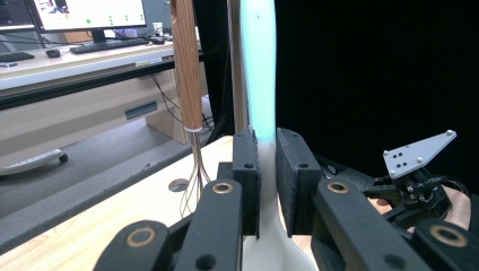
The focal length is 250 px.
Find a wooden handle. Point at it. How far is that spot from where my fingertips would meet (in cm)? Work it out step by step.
Where the fingertips would meet: pixel (260, 151), depth ≈ 11.4 cm
Wooden handle: pixel (185, 43), depth ≈ 18.5 cm
Ahead = object depth - fingertip depth = 18.5 - 11.4 = 7.1 cm
Right of the fingertips ≈ -5.0 cm
Down from the fingertips ≈ -7.7 cm
Straight-line distance = √(ahead² + right² + down²) = √(7.1² + (-5.0)² + (-7.7)²) = 11.6 cm
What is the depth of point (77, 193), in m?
1.43
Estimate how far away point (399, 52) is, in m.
0.97
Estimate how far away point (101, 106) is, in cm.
135.9
